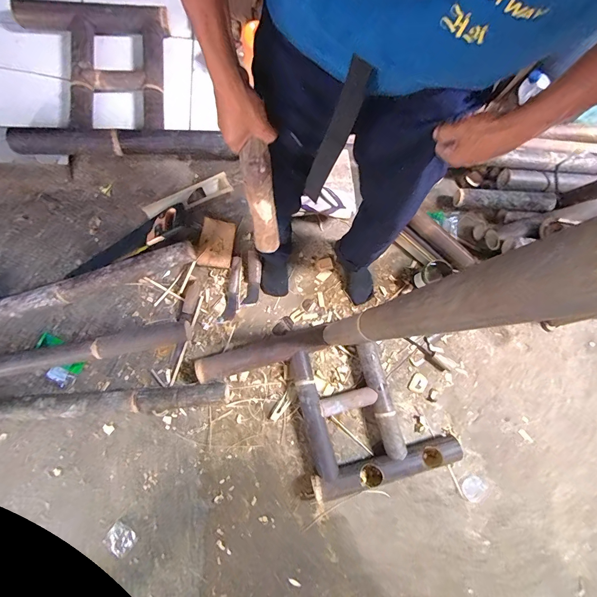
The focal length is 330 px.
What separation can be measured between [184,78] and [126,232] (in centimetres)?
62.4

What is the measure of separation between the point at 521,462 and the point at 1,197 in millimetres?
1973

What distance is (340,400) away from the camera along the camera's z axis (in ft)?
3.55

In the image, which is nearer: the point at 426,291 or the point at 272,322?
the point at 426,291

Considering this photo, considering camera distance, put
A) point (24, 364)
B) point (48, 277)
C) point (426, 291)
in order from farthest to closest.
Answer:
point (48, 277), point (24, 364), point (426, 291)

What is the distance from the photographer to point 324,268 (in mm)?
1213

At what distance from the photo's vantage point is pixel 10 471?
3.143ft

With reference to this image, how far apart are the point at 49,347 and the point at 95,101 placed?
31.83 inches

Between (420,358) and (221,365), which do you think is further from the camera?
(420,358)

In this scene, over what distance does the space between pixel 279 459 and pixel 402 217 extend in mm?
838

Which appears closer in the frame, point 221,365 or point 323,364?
point 221,365

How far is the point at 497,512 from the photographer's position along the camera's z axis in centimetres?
111.8

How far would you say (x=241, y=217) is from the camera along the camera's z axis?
119.4 centimetres

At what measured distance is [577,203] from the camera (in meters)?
1.16

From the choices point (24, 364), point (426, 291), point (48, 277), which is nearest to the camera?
point (426, 291)

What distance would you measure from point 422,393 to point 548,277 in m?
1.01

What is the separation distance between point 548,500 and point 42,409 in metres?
1.68

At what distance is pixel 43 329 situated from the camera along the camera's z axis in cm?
104.3

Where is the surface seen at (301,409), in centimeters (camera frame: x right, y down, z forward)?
(1.0, 37.0, 110.8)

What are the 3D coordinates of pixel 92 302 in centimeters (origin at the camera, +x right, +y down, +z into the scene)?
(-67.7, 1.3, 109.2)

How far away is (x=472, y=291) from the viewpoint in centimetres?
33.8

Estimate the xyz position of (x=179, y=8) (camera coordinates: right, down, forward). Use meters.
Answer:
(-0.416, -1.013, 1.157)

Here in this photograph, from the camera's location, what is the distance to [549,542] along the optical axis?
44.47 inches
